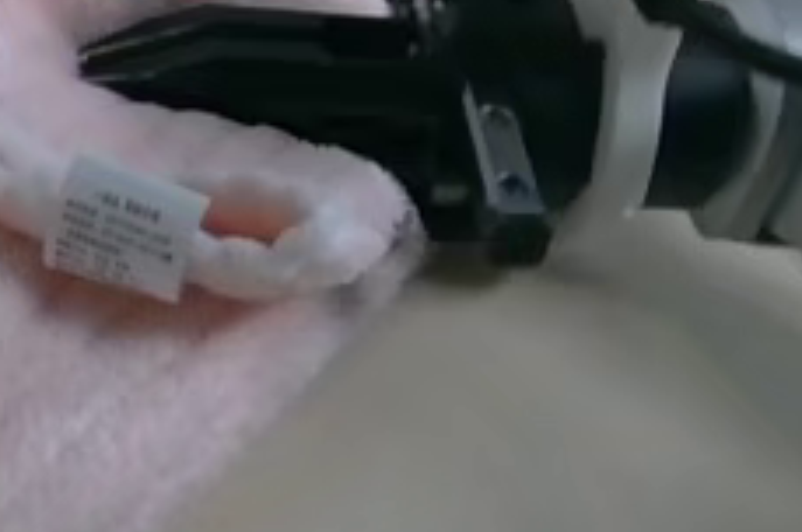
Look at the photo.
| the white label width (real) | 2.2 cm |
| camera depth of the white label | 23.3 cm |
